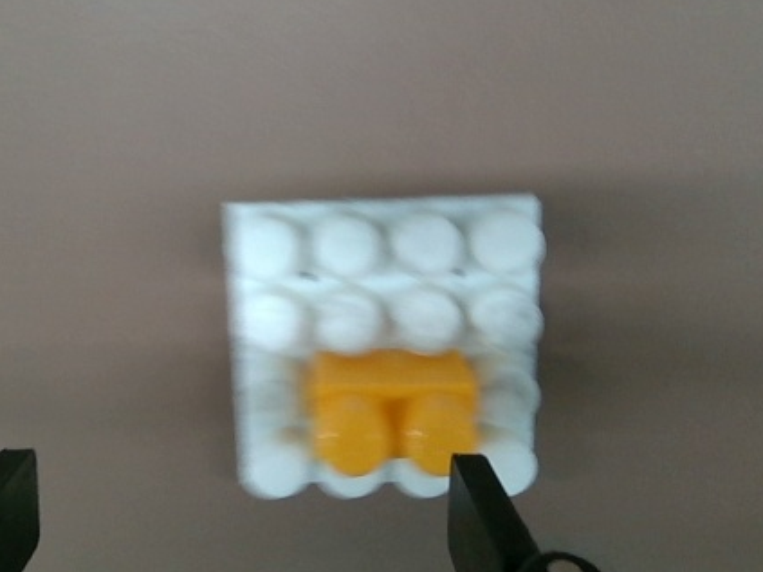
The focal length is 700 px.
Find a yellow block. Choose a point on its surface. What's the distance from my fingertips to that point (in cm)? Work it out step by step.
Where the fingertips would meet: at (246, 468), depth: about 16.4 cm
Yellow block: at (392, 408), depth: about 26.1 cm
Forward = object depth - fingertip depth = 26.1 - 16.4 = 9.7 cm
Right of the fingertips: about 4.8 cm
Down from the fingertips: about 1.4 cm
Distance = sqrt(forward^2 + right^2 + down^2) = sqrt(9.7^2 + 4.8^2 + 1.4^2) = 10.9 cm
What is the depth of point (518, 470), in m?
0.29
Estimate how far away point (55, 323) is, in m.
0.31
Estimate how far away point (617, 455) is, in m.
0.31
